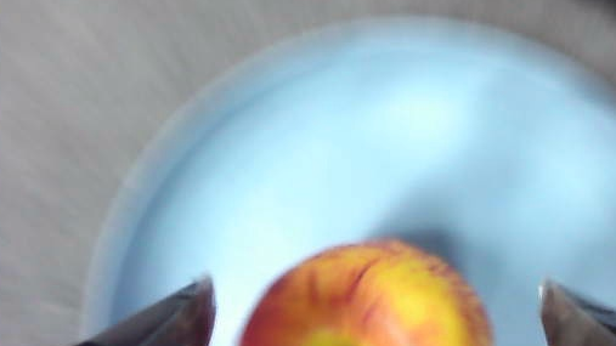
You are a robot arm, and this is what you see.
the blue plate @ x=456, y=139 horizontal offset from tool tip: right 2.7cm
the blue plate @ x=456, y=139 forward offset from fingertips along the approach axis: 7.0cm
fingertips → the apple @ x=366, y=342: 1.3cm
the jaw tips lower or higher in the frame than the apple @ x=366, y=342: higher
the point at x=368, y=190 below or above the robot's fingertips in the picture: above
